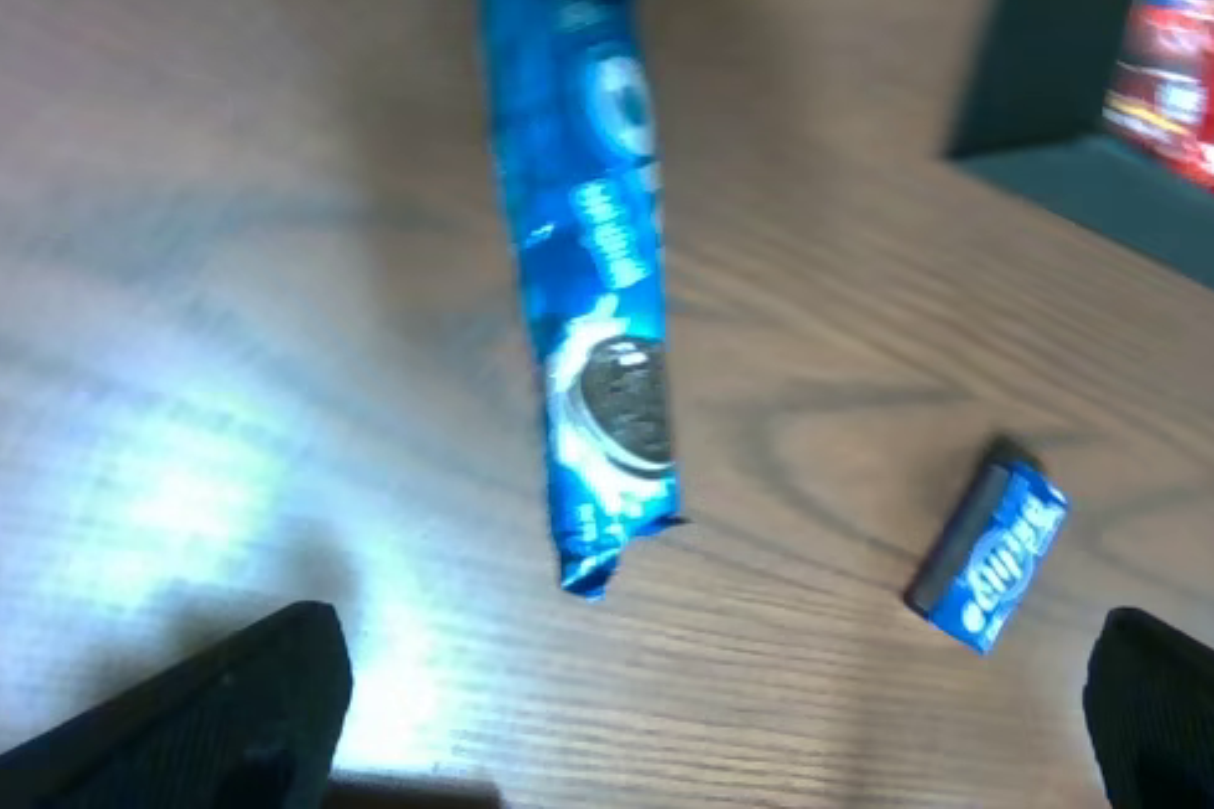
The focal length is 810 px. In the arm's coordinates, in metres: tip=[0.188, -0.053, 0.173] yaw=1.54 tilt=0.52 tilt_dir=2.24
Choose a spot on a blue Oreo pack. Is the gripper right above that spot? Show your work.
Blue Oreo pack: at (569, 98)
Going straight down, the gripper lands at: (476, 397)
Gap right in the picture ≈ 0.021 m
Gap up in the picture ≈ 0.091 m
Picture right, in the arm's axes = (cos(yaw), sin(yaw)) = (cos(1.54), sin(1.54)) = (0.031, 1.000)
Picture up, in the arm's axes = (-sin(yaw), cos(yaw)) = (-1.000, 0.031)
Move = gap right · picture right + gap up · picture up = 0.021 · (0.031, 1.000) + 0.091 · (-1.000, 0.031) = (-0.090, 0.024) m
Goal = tip + move = (0.188, -0.053) + (-0.090, 0.024) = (0.098, -0.029) m
Distance to move = √((-0.090)² + 0.024²) = 0.093 m
Lined up (within 0.02 m)? 0.093 ≥ 0.02, so no
